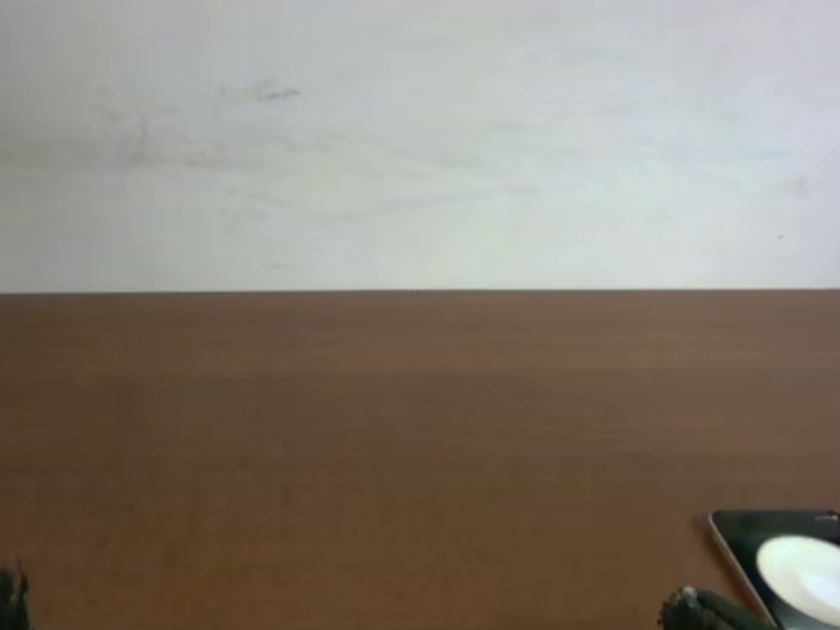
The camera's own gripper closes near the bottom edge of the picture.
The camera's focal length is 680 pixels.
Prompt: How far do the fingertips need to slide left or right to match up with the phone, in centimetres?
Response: 21.8cm to the right

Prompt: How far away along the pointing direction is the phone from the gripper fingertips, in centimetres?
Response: approx. 16.7cm

